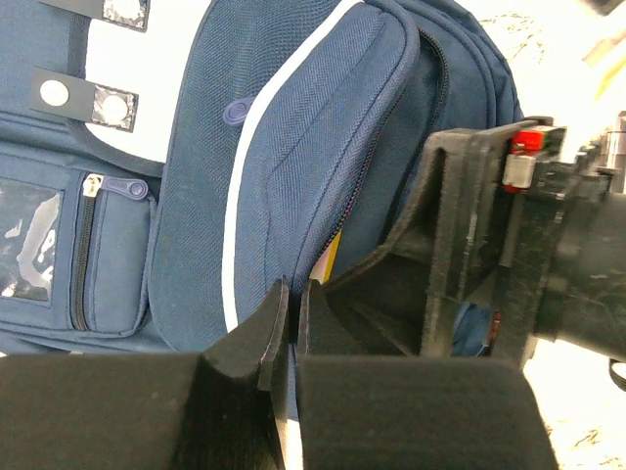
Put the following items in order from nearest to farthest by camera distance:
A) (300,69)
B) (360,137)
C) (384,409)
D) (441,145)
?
(384,409) → (441,145) → (360,137) → (300,69)

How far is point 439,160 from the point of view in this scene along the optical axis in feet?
0.361

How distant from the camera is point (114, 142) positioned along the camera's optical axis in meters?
0.244

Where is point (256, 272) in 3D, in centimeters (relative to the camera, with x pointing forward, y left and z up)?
(14.8, 2.3, -1.3)

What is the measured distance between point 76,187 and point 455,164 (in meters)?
0.249

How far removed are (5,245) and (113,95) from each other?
5.16 inches

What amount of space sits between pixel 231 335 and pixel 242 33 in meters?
0.151

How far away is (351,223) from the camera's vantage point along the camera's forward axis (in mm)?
230

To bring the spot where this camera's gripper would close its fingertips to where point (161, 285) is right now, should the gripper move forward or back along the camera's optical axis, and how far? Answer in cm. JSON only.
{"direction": "forward", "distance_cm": 7.6}

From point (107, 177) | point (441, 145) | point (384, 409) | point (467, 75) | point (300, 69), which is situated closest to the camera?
point (384, 409)

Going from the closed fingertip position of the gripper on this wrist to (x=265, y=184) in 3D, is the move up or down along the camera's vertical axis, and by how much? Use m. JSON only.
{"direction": "up", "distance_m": 0.040}

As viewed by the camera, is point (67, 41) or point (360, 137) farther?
point (67, 41)

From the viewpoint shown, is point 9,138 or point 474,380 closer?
point 474,380

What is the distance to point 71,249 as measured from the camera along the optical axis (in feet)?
0.850

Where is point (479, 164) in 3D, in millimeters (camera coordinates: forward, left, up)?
(101, -43, 20)

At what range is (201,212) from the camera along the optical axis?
0.204 m

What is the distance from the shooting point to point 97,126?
0.787 feet

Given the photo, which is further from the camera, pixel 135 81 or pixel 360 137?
pixel 135 81

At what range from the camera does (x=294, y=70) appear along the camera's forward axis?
0.490ft

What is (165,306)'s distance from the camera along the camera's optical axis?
22.8 cm

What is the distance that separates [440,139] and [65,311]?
10.72 inches

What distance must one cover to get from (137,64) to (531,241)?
23.9 centimetres

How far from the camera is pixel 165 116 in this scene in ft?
0.798

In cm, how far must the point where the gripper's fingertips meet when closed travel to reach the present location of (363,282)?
2.7

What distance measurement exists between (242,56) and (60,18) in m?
0.134

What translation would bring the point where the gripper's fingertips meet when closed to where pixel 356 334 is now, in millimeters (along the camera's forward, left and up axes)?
(14, -24, -21)

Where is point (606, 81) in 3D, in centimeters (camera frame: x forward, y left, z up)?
(26.8, -20.6, 11.2)
